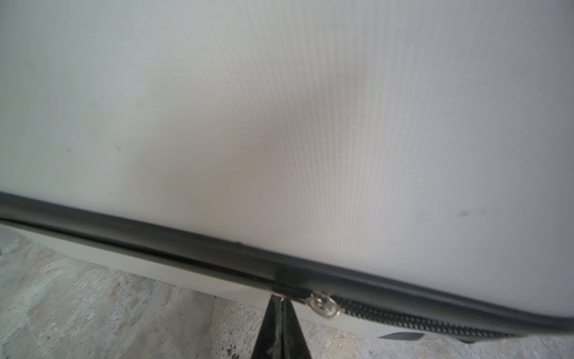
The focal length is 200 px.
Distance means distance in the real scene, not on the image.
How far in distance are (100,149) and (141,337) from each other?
174 mm

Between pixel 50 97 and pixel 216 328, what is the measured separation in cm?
17.1

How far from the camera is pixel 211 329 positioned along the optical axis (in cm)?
16.2

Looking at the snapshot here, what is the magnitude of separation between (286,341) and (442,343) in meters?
0.17

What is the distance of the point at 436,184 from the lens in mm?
39

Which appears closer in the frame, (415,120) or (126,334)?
(415,120)

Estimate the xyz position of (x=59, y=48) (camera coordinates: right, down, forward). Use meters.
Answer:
(-0.042, -0.026, 0.038)

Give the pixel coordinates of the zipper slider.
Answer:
(323,306)

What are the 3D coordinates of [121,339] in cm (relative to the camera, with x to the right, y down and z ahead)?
(-12.5, 11.1, 16.0)

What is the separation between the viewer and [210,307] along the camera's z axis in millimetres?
172

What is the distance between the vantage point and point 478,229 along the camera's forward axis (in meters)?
0.04

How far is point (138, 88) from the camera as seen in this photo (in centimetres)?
4.0

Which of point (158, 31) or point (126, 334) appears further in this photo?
point (126, 334)

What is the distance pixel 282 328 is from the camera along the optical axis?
7.1cm

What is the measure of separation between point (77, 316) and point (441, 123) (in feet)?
0.87

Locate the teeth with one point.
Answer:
(419,320)

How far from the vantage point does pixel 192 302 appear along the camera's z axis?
17.5 centimetres

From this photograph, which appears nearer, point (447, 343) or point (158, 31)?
point (158, 31)

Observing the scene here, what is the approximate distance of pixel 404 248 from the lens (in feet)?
0.17
